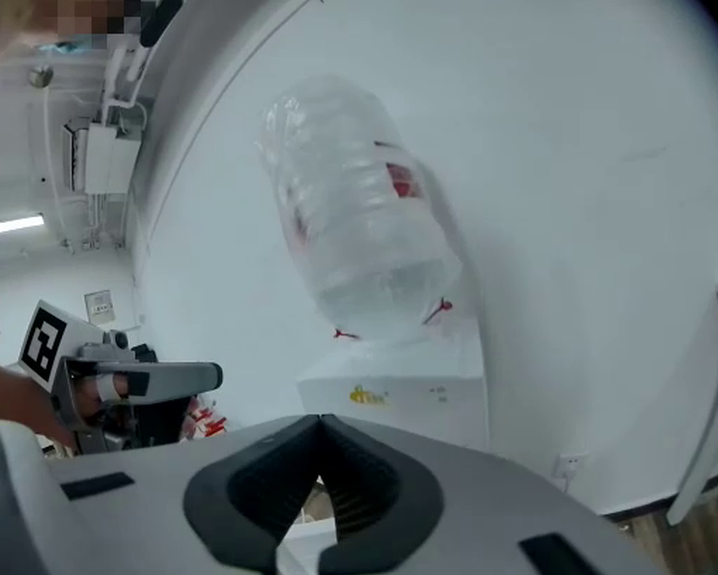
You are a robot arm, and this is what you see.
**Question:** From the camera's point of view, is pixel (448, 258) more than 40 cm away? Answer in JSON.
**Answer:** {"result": false}

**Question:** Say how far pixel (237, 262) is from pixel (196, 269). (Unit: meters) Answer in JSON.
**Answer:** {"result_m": 0.518}

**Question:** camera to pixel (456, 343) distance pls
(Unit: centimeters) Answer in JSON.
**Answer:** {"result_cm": 30.0}

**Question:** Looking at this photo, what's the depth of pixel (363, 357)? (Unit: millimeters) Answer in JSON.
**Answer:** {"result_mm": 342}

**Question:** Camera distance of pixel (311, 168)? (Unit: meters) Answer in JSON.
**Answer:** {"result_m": 0.317}

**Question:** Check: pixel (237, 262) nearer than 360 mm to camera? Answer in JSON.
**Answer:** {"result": false}

